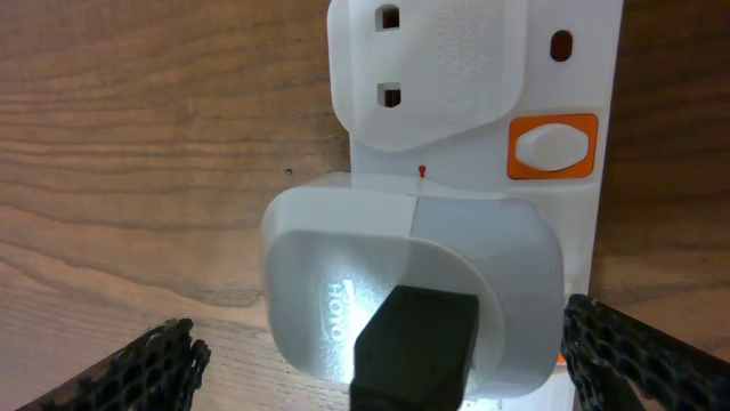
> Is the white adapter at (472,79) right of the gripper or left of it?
right
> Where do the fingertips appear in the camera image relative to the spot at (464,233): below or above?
below
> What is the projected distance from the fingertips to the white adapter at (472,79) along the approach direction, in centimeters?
2
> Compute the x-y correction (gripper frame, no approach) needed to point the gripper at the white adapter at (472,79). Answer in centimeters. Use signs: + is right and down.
3, -6
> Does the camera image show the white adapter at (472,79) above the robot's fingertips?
yes
